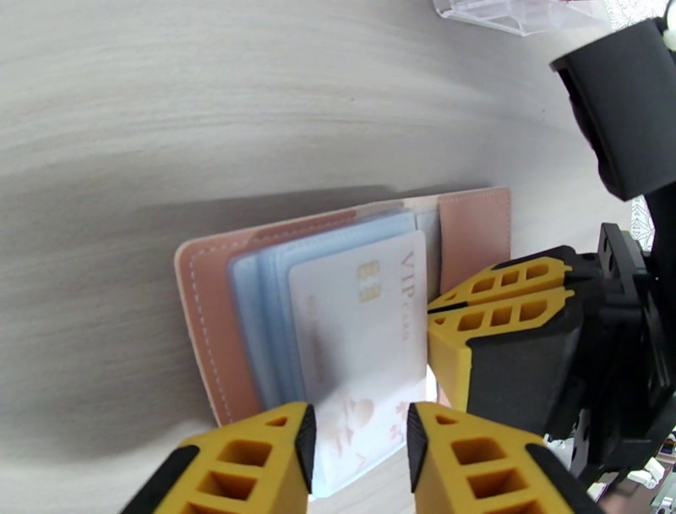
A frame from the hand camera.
Of the card holder at (210, 322) and the white credit card at (364, 339), which lies nearer to the camera?
the card holder

Which is further off, the surface at (316, 292) or the surface at (530, 228)?
the surface at (530, 228)

The surface at (105, 30): more than 4 centimeters from the lens or not?
yep

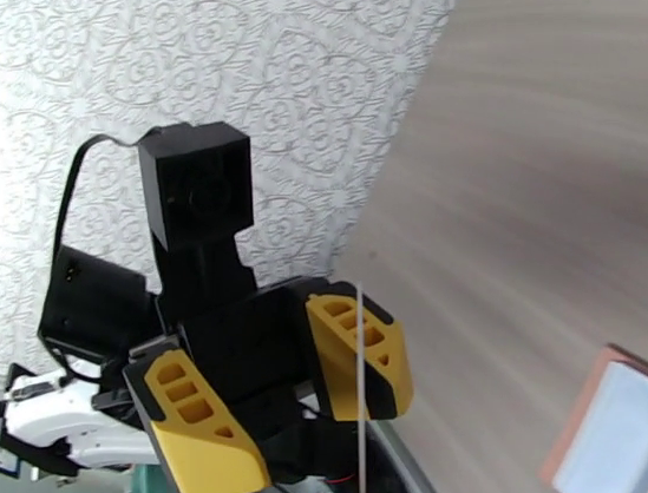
Of the surface at (14, 73) and the surface at (577, 189), which lies nearer to the camera?
the surface at (577, 189)

Which is further off, the surface at (269, 491) or the surface at (577, 415)?
the surface at (269, 491)

The surface at (557, 219): more than 20 centimeters from the lens or not?
yep

